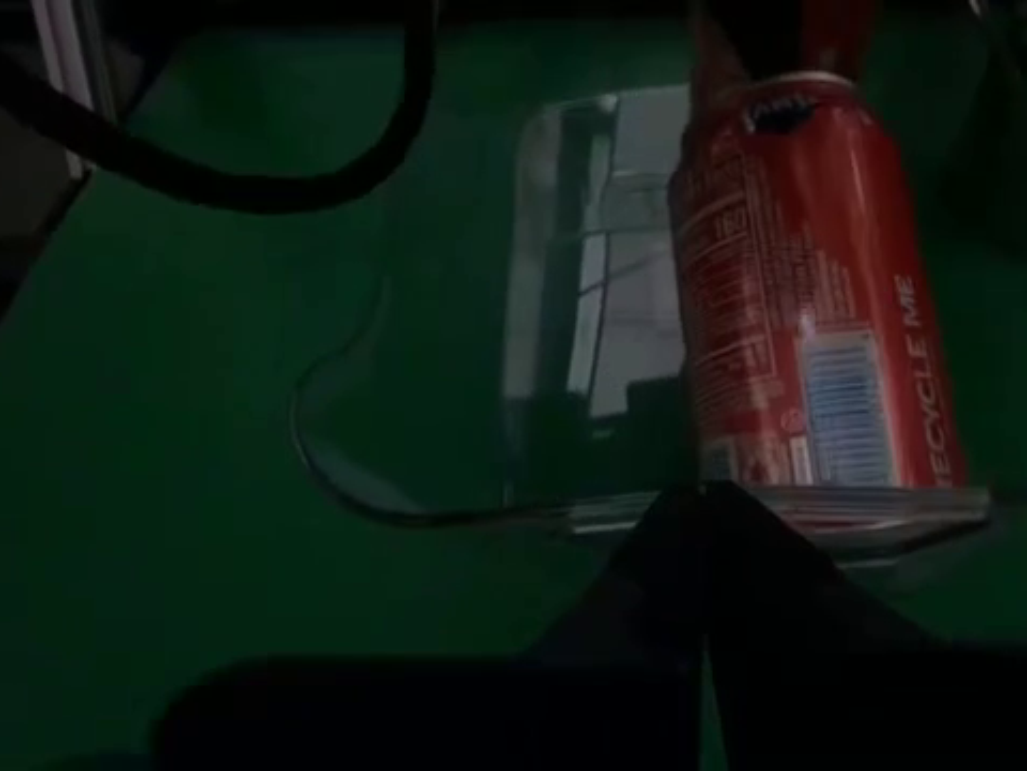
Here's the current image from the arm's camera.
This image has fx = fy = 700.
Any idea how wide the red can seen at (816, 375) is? 53 millimetres.
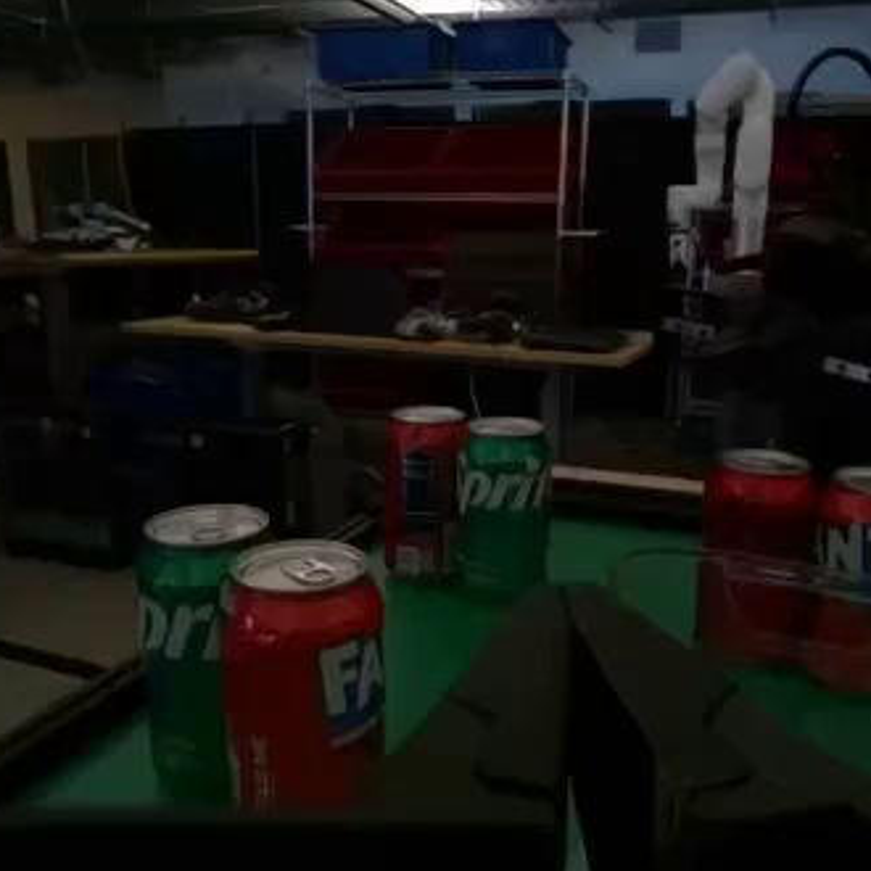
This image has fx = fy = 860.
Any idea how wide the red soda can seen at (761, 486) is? 56 millimetres.
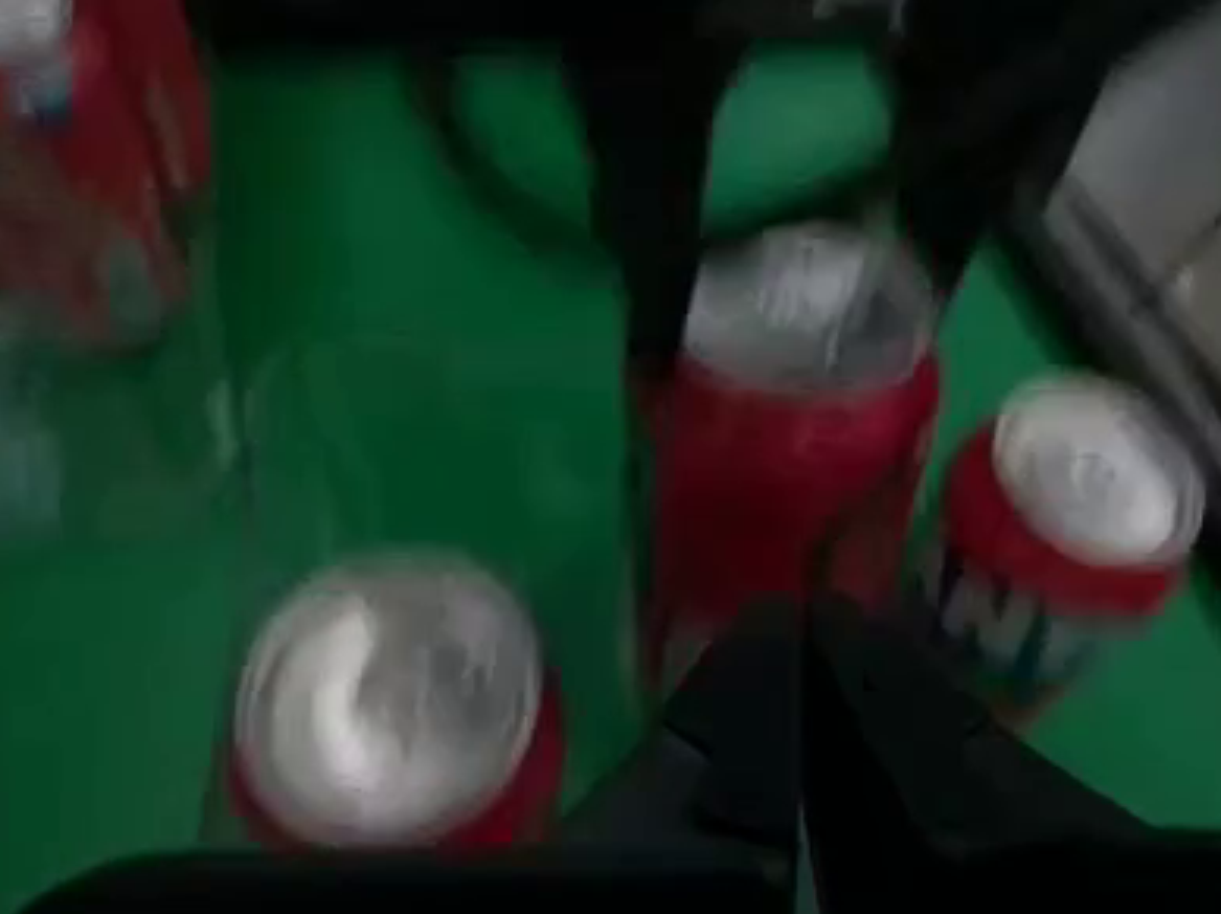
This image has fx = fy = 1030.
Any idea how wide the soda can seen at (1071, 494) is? 83 millimetres.
